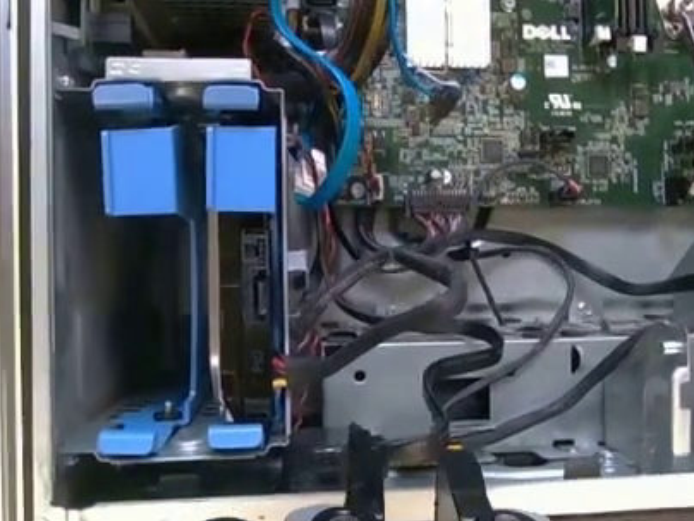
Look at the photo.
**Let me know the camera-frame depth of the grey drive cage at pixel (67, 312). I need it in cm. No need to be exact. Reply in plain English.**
The estimated depth of the grey drive cage at pixel (67, 312) from the camera is 22 centimetres.

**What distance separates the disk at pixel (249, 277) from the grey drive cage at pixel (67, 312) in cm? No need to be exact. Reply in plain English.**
The disk at pixel (249, 277) and the grey drive cage at pixel (67, 312) are 6 centimetres apart.

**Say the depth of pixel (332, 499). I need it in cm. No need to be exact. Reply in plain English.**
Pixel (332, 499) sits 20 centimetres from the camera.

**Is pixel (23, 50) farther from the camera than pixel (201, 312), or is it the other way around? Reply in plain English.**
From the camera's viewpoint, the farther of pixel (23, 50) and pixel (201, 312) is pixel (201, 312).

